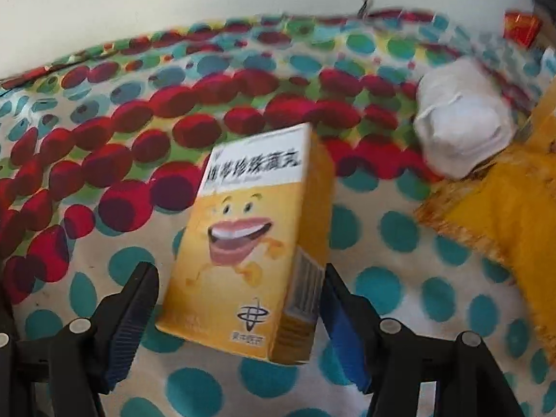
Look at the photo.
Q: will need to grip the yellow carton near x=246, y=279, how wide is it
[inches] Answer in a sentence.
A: The width across the yellow carton near x=246, y=279 works out to 2.2 inches.
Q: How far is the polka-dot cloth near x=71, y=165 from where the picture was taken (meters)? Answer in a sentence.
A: From where the picture was taken, the polka-dot cloth near x=71, y=165 is about 0.171 meters away.
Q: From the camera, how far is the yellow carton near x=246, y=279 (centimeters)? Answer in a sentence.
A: The yellow carton near x=246, y=279 lies at roughly 9.3 centimeters from the camera.
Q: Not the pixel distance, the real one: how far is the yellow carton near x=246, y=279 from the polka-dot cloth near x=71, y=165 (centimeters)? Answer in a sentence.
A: The yellow carton near x=246, y=279 and the polka-dot cloth near x=71, y=165 sit about 14.1 centimeters from each other.
